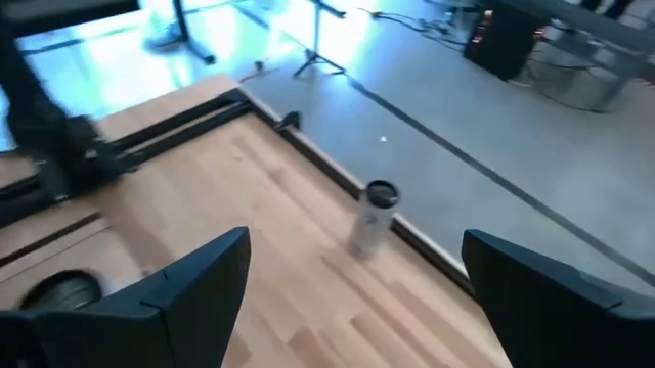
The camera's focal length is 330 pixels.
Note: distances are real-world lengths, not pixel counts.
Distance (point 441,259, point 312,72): 2.15 m
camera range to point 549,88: 2.67 m
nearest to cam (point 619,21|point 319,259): point 319,259
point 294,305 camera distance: 0.53 m
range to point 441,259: 0.59 m
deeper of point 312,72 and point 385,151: point 312,72
